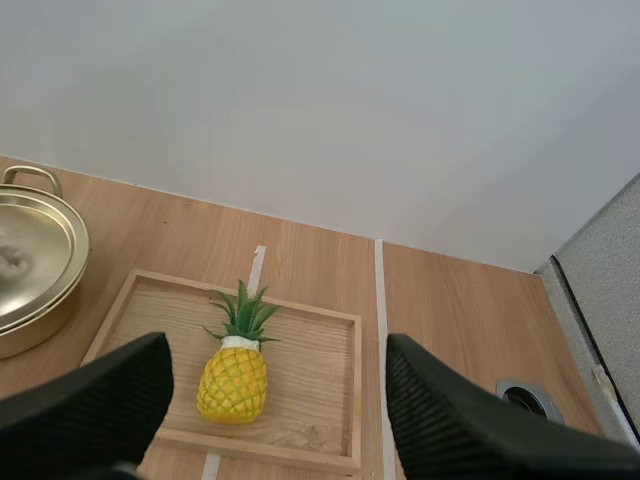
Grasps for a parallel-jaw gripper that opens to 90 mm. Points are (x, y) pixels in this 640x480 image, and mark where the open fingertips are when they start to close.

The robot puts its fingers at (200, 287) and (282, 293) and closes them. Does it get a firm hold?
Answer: No

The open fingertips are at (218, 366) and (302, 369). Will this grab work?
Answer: No

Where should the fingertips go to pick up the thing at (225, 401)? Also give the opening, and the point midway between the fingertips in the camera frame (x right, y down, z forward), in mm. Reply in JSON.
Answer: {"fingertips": [[200, 352], [275, 363]], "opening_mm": 72, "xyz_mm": [-80, 109, 368]}

